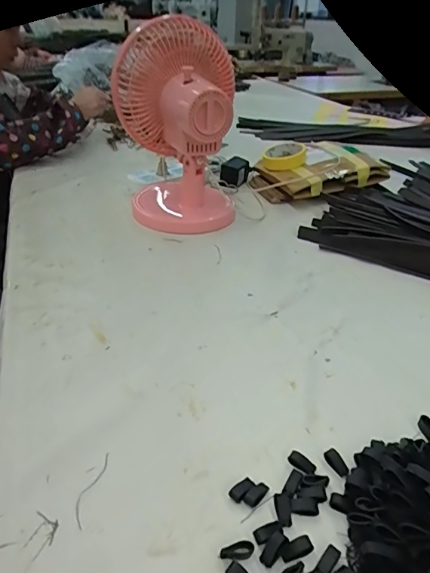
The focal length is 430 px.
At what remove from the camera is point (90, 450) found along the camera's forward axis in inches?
14.48

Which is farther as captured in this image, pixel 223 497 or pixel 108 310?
pixel 108 310

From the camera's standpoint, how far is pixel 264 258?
0.680 meters

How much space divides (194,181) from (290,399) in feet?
1.564

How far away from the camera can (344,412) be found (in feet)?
1.375

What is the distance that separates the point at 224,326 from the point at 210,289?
89 millimetres

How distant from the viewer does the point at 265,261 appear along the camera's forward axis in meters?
0.672

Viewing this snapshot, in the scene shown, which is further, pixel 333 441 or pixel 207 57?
pixel 207 57

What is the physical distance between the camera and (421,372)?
47.0 cm

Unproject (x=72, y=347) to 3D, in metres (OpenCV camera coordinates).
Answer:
(-0.158, 0.067, 0.474)

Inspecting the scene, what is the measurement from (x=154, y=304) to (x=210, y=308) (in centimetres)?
7.3

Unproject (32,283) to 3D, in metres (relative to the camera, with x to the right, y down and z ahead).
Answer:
(-0.244, -0.005, 0.570)

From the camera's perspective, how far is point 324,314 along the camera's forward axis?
56.2 centimetres

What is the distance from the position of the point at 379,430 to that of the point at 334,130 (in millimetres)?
1163

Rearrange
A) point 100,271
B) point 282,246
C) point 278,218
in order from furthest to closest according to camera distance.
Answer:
1. point 278,218
2. point 282,246
3. point 100,271

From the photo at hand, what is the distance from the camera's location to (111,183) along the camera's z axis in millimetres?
951

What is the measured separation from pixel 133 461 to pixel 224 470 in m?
0.077

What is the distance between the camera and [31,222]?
787 millimetres

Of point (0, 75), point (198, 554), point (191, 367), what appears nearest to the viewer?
point (198, 554)

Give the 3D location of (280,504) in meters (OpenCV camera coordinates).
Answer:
(0.051, 0.169, 0.332)

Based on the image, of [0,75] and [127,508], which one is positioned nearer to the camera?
[127,508]

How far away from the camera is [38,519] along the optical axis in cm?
31.4

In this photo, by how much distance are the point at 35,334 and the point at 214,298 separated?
228 millimetres
